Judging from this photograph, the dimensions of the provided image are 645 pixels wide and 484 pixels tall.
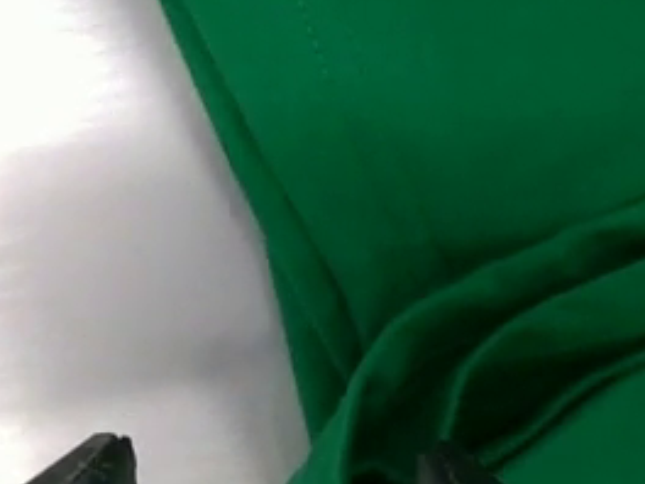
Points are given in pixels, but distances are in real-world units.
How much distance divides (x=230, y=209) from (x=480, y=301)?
48mm

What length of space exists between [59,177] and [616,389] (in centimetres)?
10.6

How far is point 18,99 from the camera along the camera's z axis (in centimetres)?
16.7

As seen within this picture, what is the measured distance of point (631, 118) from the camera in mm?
174

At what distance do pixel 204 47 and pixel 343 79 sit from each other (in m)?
0.024

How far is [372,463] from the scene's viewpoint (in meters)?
0.160

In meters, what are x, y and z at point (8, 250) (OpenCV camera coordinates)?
(-0.056, 0.002, 0.171)

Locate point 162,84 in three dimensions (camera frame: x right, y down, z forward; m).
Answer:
(-0.028, -0.027, 0.170)

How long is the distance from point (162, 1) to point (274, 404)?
0.077 metres

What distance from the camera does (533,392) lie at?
169mm

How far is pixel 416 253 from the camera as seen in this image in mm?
171

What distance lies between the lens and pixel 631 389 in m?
0.172

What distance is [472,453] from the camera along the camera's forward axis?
16.8 centimetres

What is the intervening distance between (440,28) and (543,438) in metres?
0.074

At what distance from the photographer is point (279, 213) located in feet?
0.554

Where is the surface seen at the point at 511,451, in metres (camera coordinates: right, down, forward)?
(0.034, 0.037, 0.168)

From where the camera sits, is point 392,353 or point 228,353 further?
point 228,353

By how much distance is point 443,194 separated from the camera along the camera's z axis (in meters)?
0.170

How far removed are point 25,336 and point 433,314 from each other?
0.074 m
